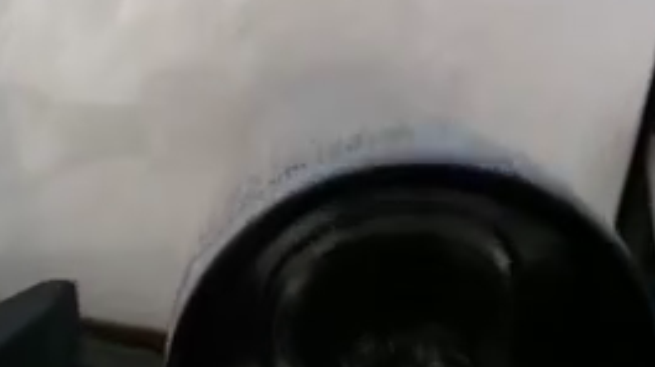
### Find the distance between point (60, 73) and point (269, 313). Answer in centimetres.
About 16.6 centimetres, straight-line.

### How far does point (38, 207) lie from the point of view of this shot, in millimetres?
It's roughly 241 millimetres from the lens.

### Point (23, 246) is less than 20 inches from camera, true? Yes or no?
Yes.

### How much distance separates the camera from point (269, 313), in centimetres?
Estimated at 9.0 centimetres.

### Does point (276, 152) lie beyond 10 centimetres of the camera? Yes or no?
Yes.

